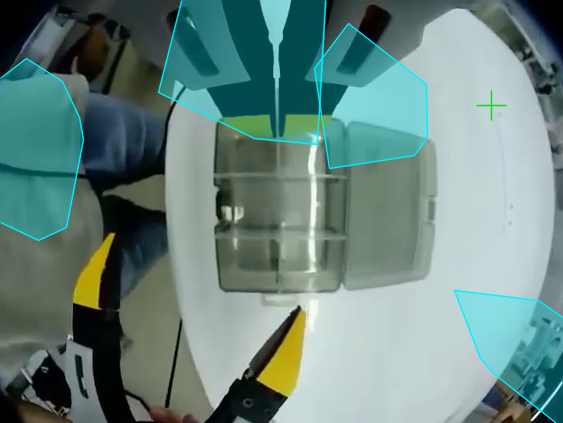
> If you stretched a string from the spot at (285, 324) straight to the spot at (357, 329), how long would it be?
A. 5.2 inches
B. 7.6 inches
B
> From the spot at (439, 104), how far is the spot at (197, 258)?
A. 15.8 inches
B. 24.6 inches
A
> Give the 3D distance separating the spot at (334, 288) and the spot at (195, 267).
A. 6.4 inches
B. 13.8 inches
A
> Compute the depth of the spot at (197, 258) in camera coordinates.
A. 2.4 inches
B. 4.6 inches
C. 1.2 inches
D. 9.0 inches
D
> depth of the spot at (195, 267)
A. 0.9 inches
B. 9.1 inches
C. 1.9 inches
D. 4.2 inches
B
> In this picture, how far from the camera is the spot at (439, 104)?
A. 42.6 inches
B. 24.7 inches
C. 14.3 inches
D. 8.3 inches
D
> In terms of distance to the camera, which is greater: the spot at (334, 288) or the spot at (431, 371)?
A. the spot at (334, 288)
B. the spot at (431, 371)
B
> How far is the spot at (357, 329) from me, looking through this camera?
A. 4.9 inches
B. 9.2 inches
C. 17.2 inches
B
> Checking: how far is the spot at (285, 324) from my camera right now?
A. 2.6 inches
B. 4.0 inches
B
